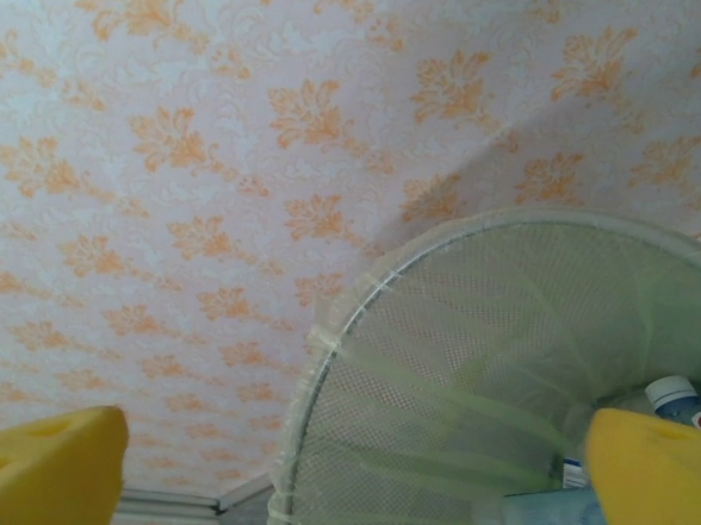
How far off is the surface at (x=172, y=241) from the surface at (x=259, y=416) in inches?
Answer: 13.9
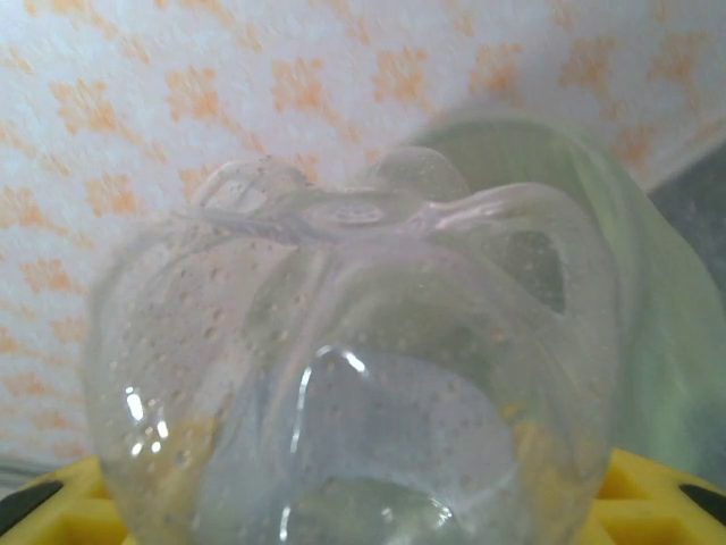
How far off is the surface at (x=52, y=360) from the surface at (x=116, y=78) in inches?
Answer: 16.3
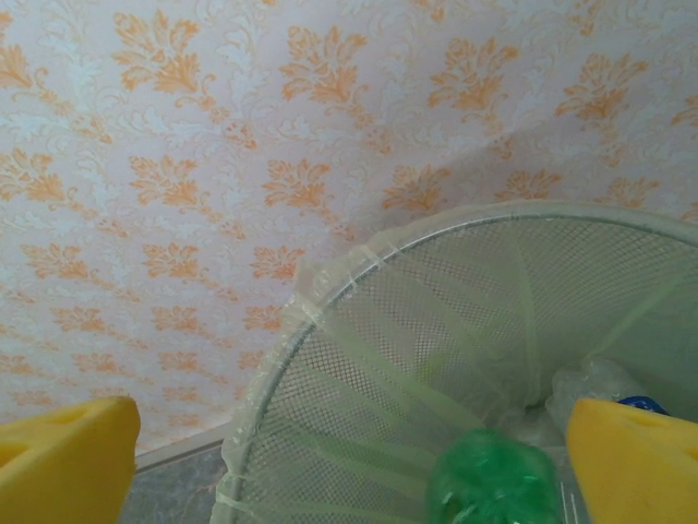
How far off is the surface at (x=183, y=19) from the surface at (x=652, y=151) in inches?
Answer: 13.6
